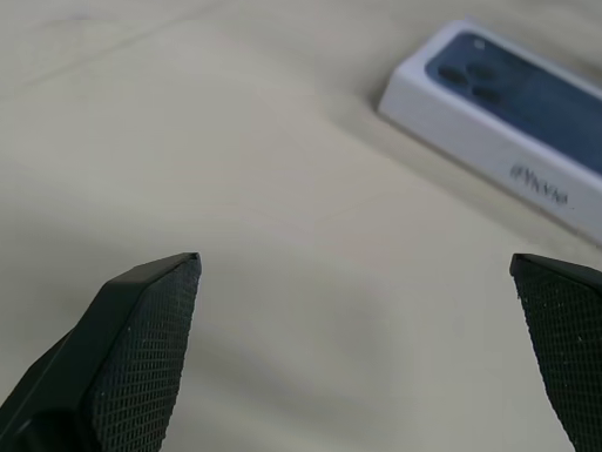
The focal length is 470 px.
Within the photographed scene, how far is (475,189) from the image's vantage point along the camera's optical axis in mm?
234

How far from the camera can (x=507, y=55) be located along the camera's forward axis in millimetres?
266

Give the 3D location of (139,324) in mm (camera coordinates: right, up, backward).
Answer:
(-24, -15, -70)

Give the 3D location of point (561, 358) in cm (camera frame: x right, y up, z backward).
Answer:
(4.7, -2.4, -8.1)

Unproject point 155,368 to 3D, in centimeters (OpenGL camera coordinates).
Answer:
(-2.3, -2.3, -7.5)

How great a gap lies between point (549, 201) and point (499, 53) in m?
0.099

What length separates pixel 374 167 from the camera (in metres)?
0.229

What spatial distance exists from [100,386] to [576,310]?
0.074m

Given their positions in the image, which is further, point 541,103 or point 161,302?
point 541,103

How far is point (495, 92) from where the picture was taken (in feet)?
0.782

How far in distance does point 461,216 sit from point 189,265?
15.9 cm

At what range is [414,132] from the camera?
0.245 metres

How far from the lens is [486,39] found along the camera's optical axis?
0.272 meters

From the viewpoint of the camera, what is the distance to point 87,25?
10.09 inches

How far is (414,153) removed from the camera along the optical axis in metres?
0.241

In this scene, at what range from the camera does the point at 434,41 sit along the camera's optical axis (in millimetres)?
259

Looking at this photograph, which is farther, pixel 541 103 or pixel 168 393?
pixel 541 103

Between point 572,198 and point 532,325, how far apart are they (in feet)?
0.502

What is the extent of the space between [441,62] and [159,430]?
0.230 metres

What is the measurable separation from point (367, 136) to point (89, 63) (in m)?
0.147
